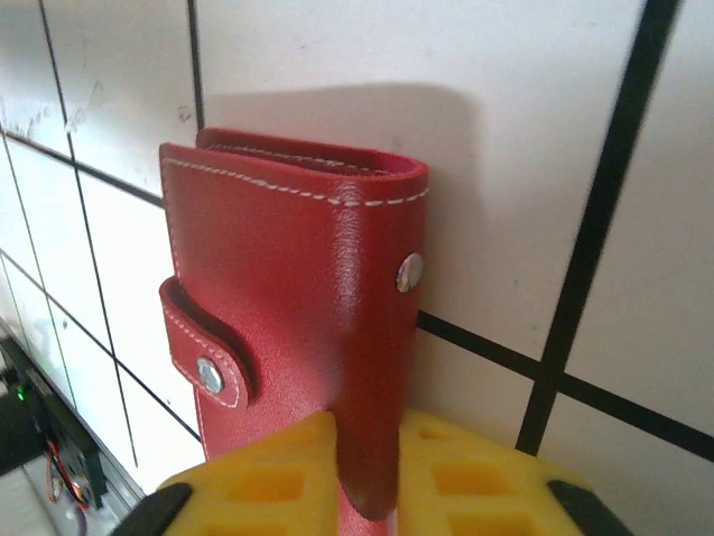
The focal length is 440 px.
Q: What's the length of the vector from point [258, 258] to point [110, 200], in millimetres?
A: 119
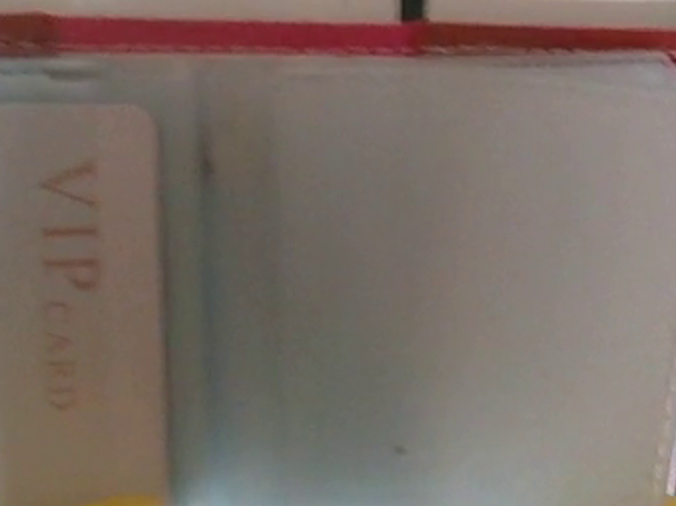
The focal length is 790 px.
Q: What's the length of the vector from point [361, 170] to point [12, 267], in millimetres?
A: 41
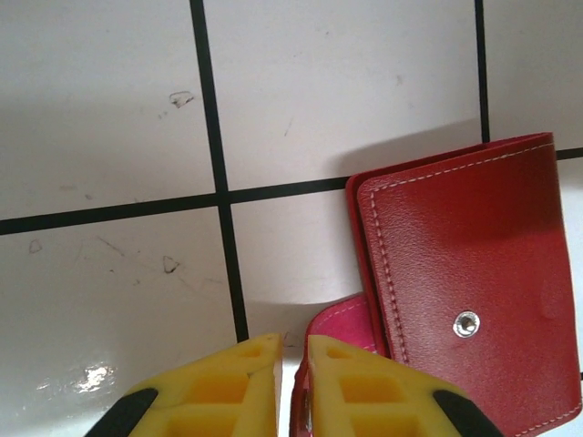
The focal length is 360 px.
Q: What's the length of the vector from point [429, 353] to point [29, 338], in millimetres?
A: 118
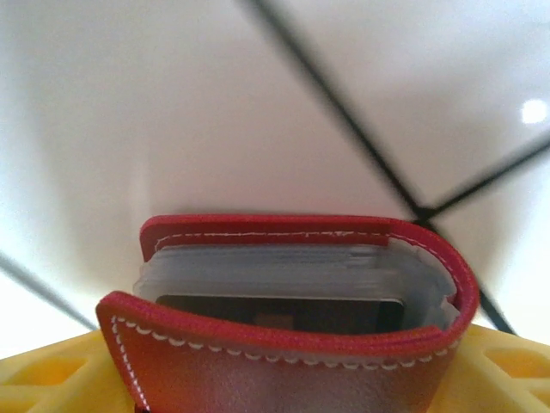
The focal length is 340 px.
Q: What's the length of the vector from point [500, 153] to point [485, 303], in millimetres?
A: 43
